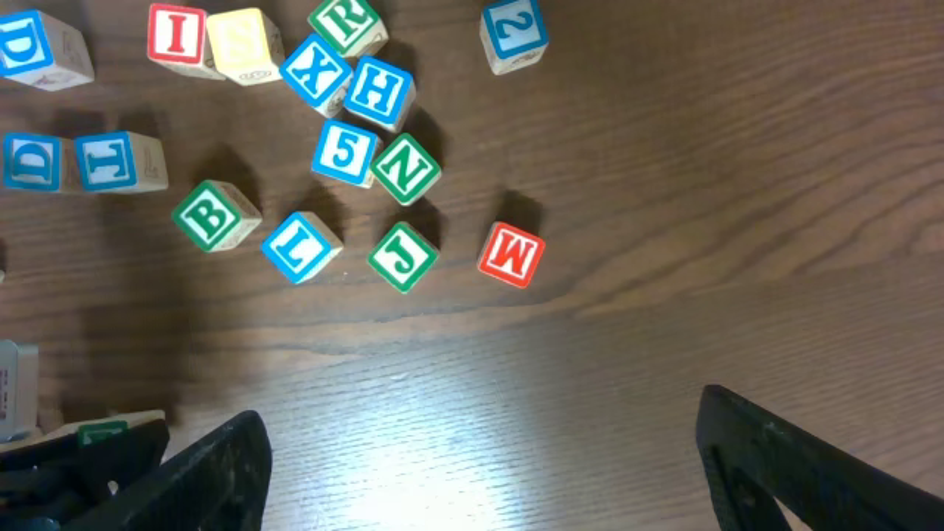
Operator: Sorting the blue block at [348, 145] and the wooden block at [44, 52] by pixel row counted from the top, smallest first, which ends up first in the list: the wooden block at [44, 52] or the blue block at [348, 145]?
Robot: the wooden block
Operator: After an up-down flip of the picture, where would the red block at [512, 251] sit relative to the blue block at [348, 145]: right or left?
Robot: right
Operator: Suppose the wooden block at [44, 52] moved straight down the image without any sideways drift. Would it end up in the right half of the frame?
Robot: no
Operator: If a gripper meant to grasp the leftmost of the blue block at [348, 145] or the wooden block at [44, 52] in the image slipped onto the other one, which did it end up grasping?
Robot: the blue block
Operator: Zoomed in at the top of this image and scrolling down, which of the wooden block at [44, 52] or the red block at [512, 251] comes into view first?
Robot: the wooden block
